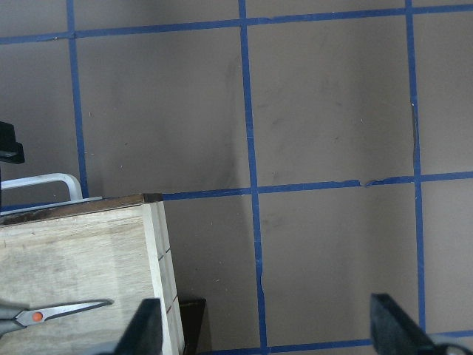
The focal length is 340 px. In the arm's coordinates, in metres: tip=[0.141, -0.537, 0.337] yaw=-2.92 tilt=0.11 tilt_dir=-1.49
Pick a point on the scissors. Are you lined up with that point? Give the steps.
Scissors: pixel (15, 318)
Going straight down, the gripper lands at: (245, 220)
Offset right in the image ≈ -0.256 m
Offset up in the image ≈ -0.087 m
Image right, in the arm's axes = (cos(yaw), sin(yaw)) = (cos(-2.92), sin(-2.92)) = (-0.976, -0.220)
Image up, in the arm's axes = (-sin(yaw), cos(yaw)) = (0.220, -0.976)
Move = offset right × image right + offset up × image up = -0.256 × (-0.976, -0.220) + (-0.087) × (0.220, -0.976) = (0.231, 0.141) m
New position = tip + move = (0.141, -0.537) + (0.231, 0.141) = (0.372, -0.396) m
Distance to move = √(0.231² + 0.141²) = 0.271 m
Lined up (within 0.02 m)? 0.271 ≥ 0.02, so no
